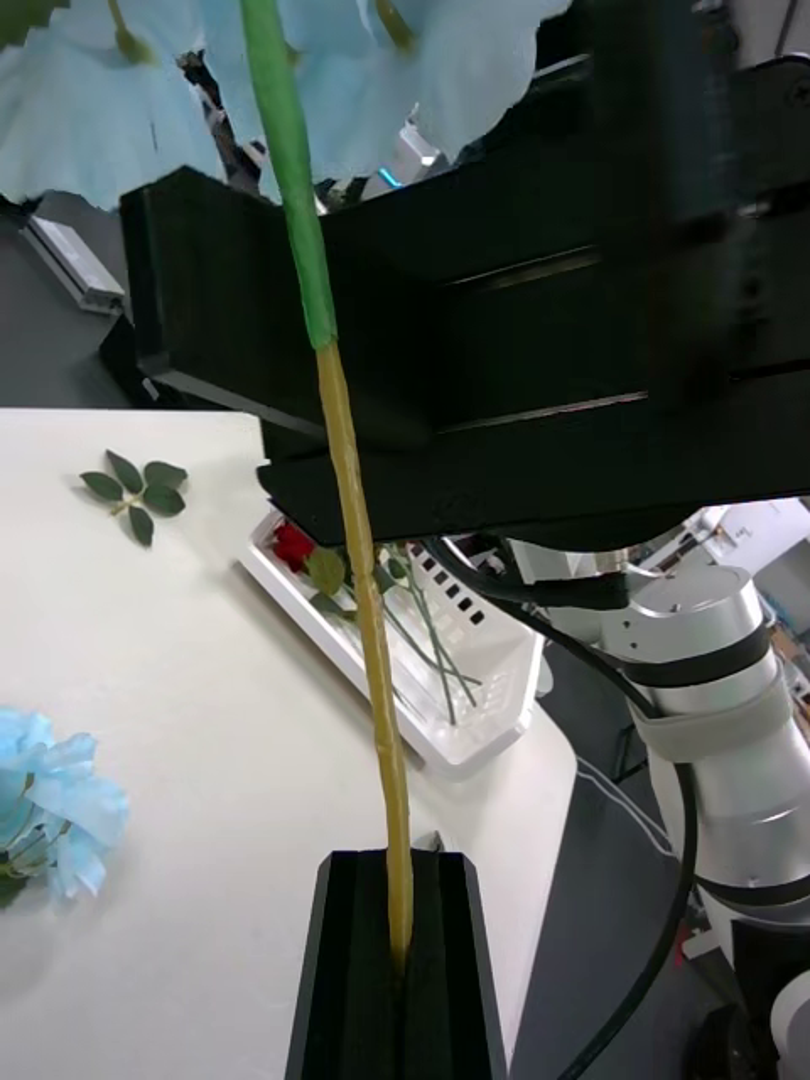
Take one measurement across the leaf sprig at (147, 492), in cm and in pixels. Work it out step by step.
True size ≈ 9.2 cm
Endpoints: (107, 452), (170, 515)
Size in pixels = √((170 − 107)² + (515 − 452)²) = 89 px
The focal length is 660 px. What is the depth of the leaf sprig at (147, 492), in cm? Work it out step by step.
Depth = focal length × true size / size in pixels = 660 × 9.2 / 89 = 68.2 cm
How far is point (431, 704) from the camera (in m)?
0.794
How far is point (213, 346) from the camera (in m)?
0.089
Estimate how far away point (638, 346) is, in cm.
10.3
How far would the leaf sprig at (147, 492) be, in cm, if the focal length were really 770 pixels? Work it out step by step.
Depth = focal length × true size / size in pixels = 770 × 9.2 / 89 = 79.6 cm
